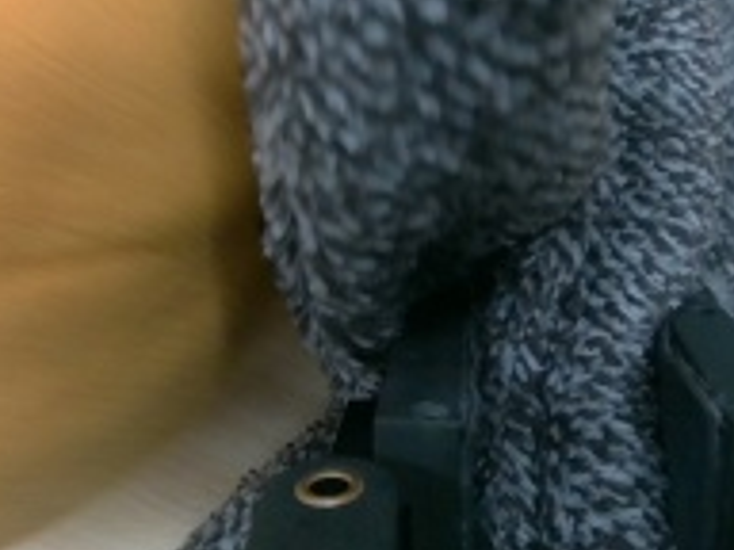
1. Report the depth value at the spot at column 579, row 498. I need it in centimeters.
8.0 cm
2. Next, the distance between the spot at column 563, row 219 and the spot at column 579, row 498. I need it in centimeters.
3.0 cm
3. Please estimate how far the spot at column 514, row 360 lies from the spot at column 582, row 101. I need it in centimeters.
2.8 cm
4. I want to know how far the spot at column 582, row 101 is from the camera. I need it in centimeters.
7.9 cm
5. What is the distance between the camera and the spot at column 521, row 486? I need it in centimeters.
8.3 cm
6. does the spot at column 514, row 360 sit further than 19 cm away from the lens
no
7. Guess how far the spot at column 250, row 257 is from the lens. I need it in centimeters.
9.7 cm
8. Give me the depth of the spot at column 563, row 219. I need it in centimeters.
9.0 cm
